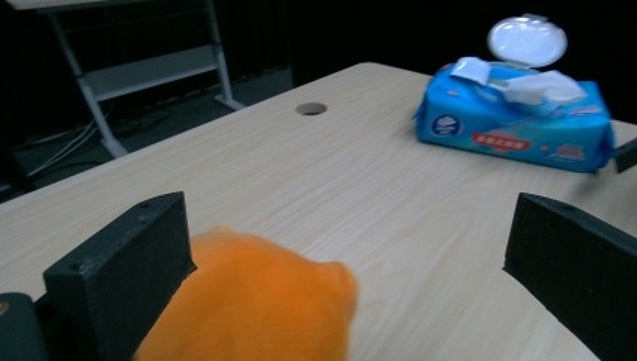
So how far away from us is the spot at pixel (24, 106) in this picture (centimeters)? 165.9 cm
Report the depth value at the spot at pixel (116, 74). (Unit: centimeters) 171.6 cm
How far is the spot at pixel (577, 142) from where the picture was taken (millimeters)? 339 mm
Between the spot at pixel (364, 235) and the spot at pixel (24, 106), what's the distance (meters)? 2.106 m
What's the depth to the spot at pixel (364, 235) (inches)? 11.7 in
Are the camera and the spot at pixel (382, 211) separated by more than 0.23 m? Yes
